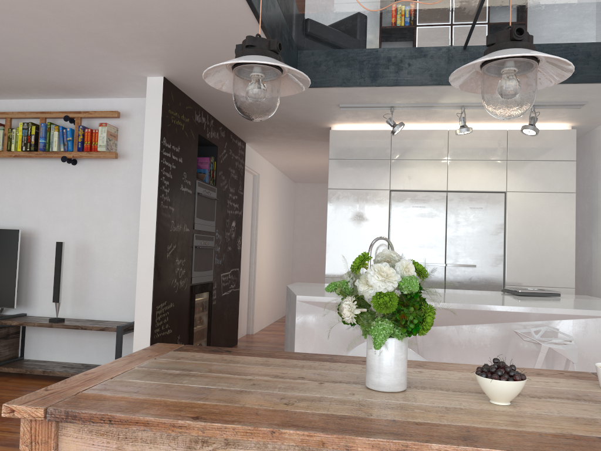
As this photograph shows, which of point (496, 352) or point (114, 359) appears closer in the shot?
point (496, 352)

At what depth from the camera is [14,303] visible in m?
4.60

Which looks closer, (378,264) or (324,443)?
(324,443)

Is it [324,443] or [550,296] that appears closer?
[324,443]

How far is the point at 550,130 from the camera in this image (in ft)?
16.6

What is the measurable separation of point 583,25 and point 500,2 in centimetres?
74

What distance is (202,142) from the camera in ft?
17.3

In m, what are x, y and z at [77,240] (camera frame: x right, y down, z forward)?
(-2.04, 0.14, 4.75)

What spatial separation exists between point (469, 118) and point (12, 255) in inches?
173

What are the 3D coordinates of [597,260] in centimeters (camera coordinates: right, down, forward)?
(290, 34, 510)

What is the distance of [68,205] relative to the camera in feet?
15.7

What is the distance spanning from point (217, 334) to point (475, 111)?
11.3 ft

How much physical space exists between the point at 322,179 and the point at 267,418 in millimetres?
8334

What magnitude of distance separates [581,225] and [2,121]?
233 inches

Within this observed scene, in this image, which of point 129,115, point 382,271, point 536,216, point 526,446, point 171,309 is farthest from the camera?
point 536,216

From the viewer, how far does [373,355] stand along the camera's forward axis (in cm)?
163

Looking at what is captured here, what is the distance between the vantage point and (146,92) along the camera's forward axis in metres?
4.14

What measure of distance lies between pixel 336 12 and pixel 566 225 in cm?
309

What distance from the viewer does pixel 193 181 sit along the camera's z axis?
482 cm

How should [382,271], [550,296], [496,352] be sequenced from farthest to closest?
[550,296] > [496,352] > [382,271]

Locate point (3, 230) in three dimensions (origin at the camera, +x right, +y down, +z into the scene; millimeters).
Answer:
(-2662, 45, 4660)

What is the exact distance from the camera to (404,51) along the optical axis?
4118 mm

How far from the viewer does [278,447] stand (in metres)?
1.29
